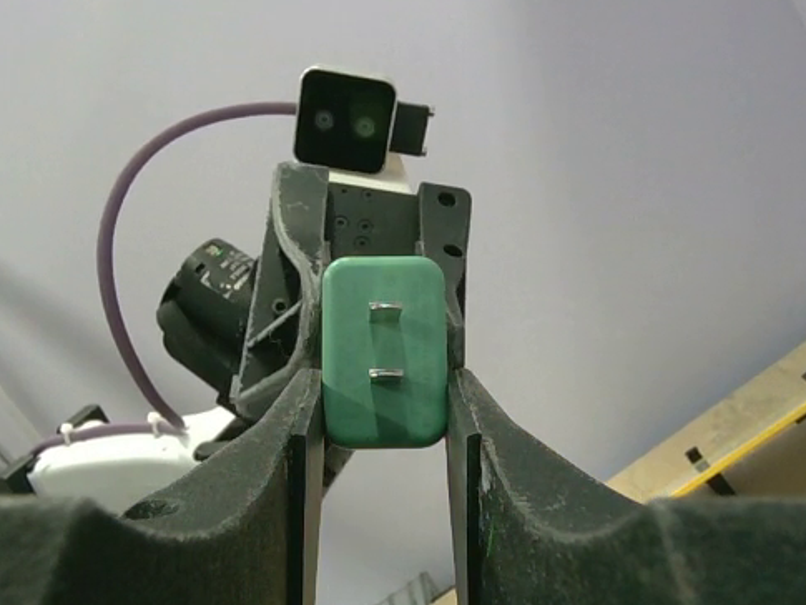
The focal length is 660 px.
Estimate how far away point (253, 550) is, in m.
0.064
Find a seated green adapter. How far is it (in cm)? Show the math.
Location: (384, 303)
Edges: (384, 256), (384, 447)
Span in the image = 447 - 256 = 191 px
Real span: about 4.0 cm
Depth = focal length * real span / span in the image = 660 * 4.0 / 191 = 13.8 cm
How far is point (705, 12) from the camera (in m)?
0.728
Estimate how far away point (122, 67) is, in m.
0.725
